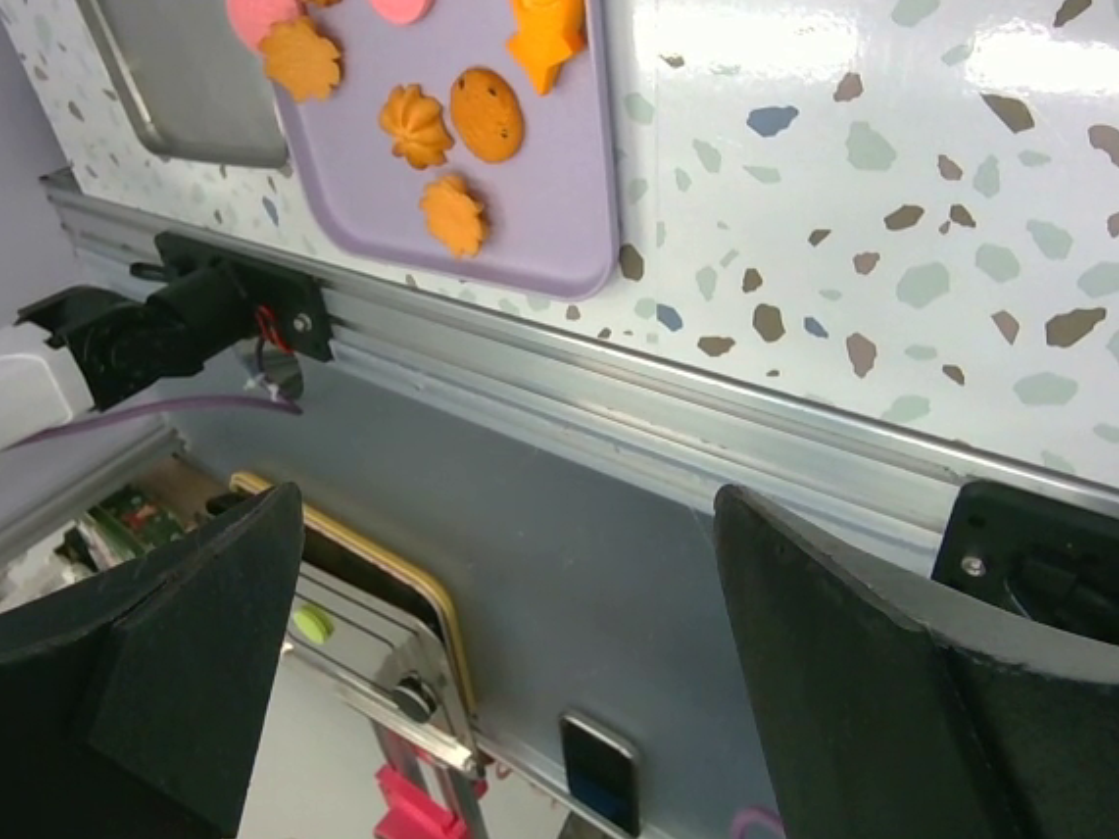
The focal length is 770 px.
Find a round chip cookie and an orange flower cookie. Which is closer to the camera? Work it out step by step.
Round chip cookie: pixel (486, 116), depth ≈ 36.0 cm
Orange flower cookie: pixel (304, 61), depth ≈ 40.0 cm
Compare the depths: 36.0 < 40.0
Answer: round chip cookie
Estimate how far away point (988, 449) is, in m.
0.312
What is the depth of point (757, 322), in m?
0.345
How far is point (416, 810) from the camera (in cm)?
101.0
